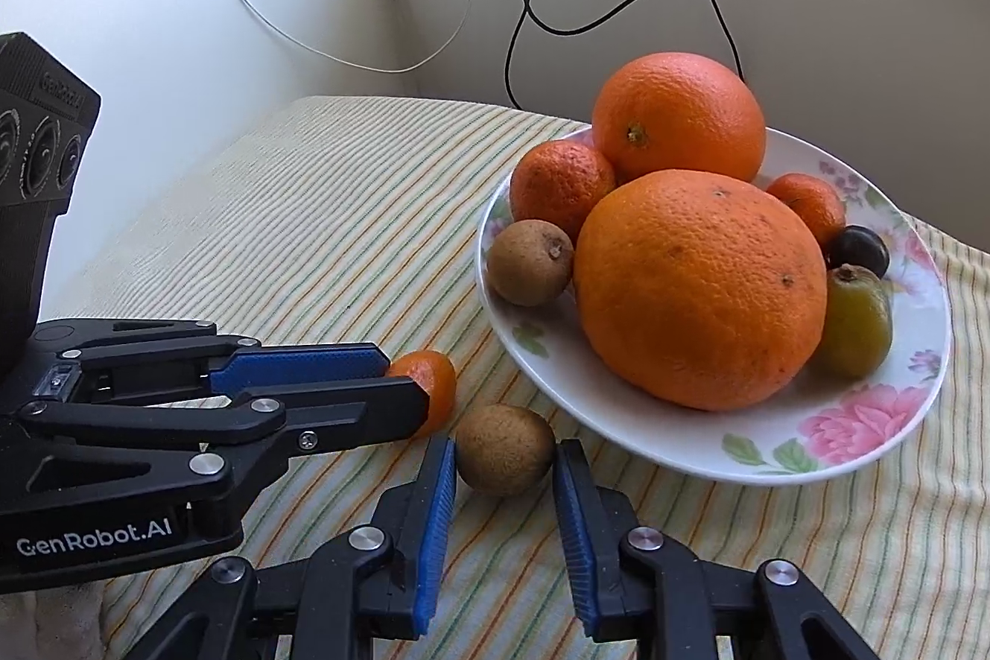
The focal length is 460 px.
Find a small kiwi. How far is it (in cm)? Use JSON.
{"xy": [502, 445], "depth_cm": 11.0}
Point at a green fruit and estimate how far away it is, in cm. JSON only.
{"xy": [858, 327], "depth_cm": 10.2}
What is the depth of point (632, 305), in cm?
10.1
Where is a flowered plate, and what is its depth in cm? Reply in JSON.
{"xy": [821, 428], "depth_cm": 9.9}
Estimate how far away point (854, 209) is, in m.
0.15
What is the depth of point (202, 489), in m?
0.07
